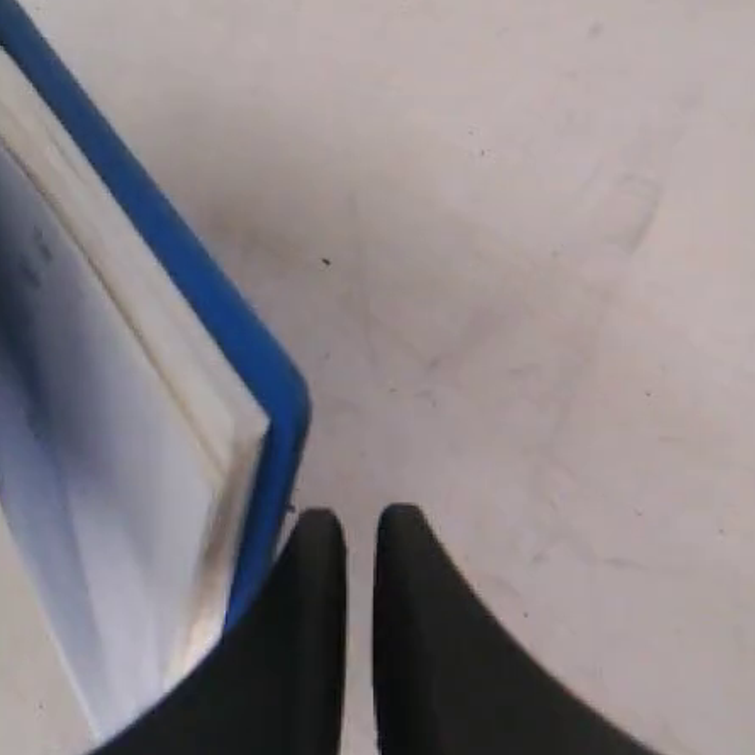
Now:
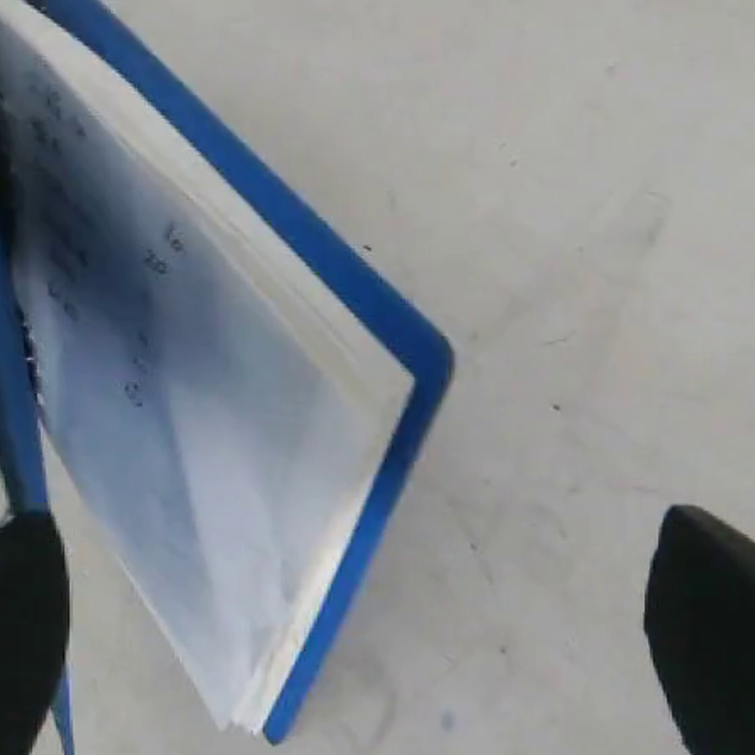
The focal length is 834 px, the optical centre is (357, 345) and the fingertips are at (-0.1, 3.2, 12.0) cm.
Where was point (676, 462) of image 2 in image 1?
[661, 525]
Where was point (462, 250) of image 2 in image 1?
[423, 260]
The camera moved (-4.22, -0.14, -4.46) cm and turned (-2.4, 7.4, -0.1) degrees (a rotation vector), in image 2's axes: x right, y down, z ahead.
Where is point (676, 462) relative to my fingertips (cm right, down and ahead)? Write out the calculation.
Same point in image 1: (661, 525)
Lens distortion: small
With the camera's turn undone = (661, 525) rotated by (2.4, -7.4, 0.1) degrees = (542, 483)
Disparity in x = 542 - 676 = -134 px
Pixels from centre = 542 - 357 = 185 px
Depth = (focal length * move right - pixels from centre * move ahead) / disparity = (834 * (-4.22) - 185 * (-4.46)) / (-134) = (-3519.48 - (-825.1)) / (-134) = -2694.38 / (-134) = 20.1 cm
Right of the camera = (x - centre x) * depth / focal length = (676 - 357) * 20.1 / 834 = 7.7 cm
Down from the camera = (y - centre y) * depth / focal length = (462 - 345) * 20.1 / 834 = 2.8 cm
Offset = (right, down, depth) - fingertips = (7.7, 2.8, 20.1) - (-0.1, 3.2, 12.0) = (7.8, -0.4, 8.1) cm
Between the fingers? no
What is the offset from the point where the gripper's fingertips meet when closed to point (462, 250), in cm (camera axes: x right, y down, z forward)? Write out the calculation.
Same point in image 1: (423, 260)
Lens distortion: small
With the camera's turn undone = (423, 260) rotated by (2.4, -7.4, 0.1) degrees = (315, 225)
Disparity in x = 315 - 462 = -147 px
Pixels from centre = 315 - 357 = -42 px
Depth = (focal length * move right - pixels from centre * move ahead) / disparity = (834 * (-4.22) - (-42) * (-4.46)) / (-147) = (-3519.48 - 187.32) / (-147) = -3706.8 / (-147) = 25.2 cm
Right of the camera = (x - centre x) * depth / focal length = (462 - 357) * 25.2 / 834 = 3.2 cm
Down from the camera = (y - centre y) * depth / focal length = (250 - 345) * 25.2 / 834 = -2.9 cm
Offset = (right, down, depth) - fingertips = (3.2, -2.9, 25.2) - (-0.1, 3.2, 12.0) = (3.3, -6.1, 13.2) cm
Between the fingers? no
